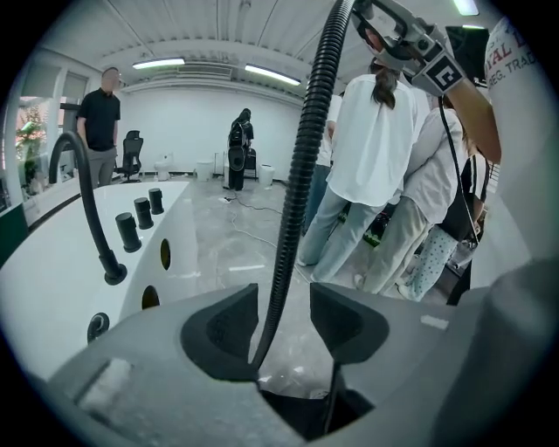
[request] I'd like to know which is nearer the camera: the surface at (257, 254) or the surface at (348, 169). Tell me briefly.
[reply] Should be the surface at (348, 169).
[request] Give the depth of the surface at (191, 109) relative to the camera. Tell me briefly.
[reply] About 238.7 cm from the camera.
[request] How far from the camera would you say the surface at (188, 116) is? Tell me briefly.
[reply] Looks like 244.6 cm.
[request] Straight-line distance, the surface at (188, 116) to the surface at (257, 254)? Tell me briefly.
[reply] The distance is about 390.1 cm.
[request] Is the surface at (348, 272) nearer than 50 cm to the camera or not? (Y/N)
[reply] N
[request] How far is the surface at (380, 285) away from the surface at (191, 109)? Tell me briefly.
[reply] Looks like 472.8 cm.
